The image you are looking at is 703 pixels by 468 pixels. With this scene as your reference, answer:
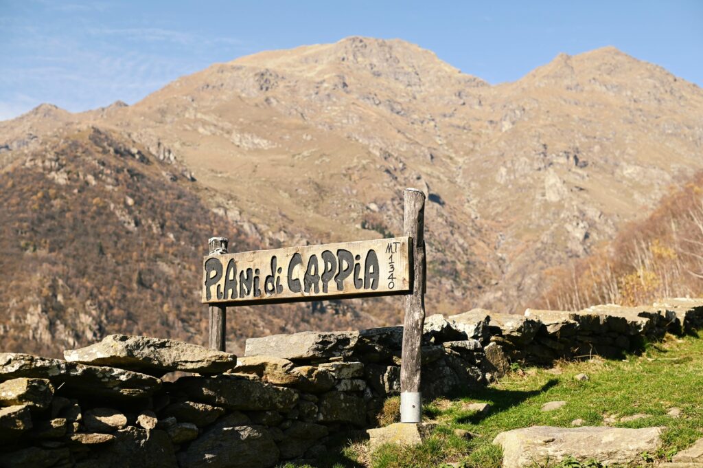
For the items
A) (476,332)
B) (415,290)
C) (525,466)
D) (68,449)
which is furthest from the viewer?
(476,332)

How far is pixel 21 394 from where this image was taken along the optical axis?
19.8ft

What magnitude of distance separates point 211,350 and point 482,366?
6027 millimetres

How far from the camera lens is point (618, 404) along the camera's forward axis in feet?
32.2

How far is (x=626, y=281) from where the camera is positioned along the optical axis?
2591 inches

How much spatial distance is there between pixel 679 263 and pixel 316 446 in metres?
57.5

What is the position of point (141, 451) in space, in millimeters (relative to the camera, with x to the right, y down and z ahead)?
(-2147, 2214, 6805)

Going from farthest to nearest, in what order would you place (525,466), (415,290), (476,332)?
1. (476,332)
2. (415,290)
3. (525,466)

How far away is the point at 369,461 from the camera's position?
8.51 metres

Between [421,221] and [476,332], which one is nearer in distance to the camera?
[421,221]

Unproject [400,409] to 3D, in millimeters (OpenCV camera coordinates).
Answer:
(709, 2529, 9633)

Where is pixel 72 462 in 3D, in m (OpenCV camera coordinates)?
(-2.63, 2.15, 6.29)

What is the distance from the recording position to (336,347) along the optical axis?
993cm

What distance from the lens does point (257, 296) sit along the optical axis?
10.9 metres

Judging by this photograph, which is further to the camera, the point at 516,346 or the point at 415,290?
the point at 516,346

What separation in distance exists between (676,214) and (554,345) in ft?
244

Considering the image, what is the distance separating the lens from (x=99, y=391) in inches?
268

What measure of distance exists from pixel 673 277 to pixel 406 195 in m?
55.5

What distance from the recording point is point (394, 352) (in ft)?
35.9

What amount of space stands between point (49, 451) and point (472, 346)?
25.5 feet

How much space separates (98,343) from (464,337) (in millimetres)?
7103

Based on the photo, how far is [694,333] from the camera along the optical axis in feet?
53.6

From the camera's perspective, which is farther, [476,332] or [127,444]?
[476,332]
